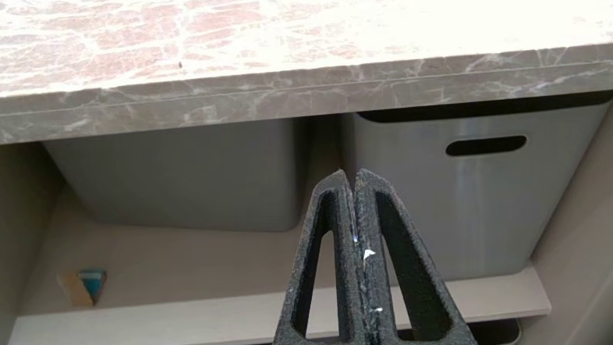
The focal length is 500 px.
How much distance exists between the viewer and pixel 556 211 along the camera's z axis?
58.9cm

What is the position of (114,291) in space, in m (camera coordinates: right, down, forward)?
(-0.267, 0.166, 0.681)

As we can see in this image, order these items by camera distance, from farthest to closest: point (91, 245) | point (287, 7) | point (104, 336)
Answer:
point (91, 245)
point (104, 336)
point (287, 7)

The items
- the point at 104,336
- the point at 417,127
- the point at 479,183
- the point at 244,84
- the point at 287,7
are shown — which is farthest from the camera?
the point at 104,336

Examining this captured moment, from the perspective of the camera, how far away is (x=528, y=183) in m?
0.52

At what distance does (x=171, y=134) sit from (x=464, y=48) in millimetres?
394

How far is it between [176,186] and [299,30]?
398 millimetres

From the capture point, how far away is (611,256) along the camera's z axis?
501 millimetres

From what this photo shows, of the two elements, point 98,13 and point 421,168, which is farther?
point 421,168

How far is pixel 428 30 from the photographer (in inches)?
12.71

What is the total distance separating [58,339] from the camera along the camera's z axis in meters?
0.63

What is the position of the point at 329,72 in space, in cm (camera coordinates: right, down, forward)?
(1.4, -5.9, 30.2)

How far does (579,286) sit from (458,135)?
27.1cm

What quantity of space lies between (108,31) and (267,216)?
40.5cm

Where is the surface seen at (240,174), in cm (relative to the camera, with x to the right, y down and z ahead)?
(-8.5, 0.4, 64.6)

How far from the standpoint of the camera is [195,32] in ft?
1.11

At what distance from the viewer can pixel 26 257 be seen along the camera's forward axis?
2.284ft

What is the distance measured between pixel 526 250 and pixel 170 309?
18.62 inches

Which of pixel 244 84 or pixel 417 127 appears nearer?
pixel 244 84

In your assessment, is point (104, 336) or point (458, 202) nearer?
point (458, 202)

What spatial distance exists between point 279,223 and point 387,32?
44.4 centimetres

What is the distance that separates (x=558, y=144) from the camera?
480 millimetres

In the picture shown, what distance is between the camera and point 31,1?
0.39m
